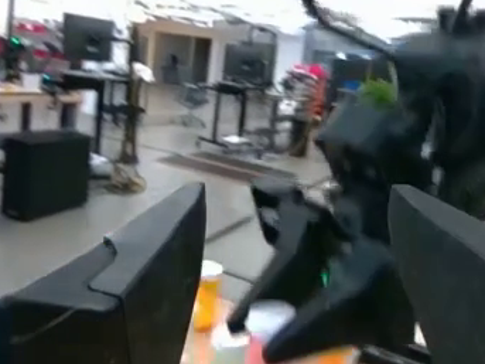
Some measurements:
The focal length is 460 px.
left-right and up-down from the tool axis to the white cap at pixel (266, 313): Left by 1 cm, down by 12 cm.
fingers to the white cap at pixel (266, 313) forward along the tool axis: 10 cm.
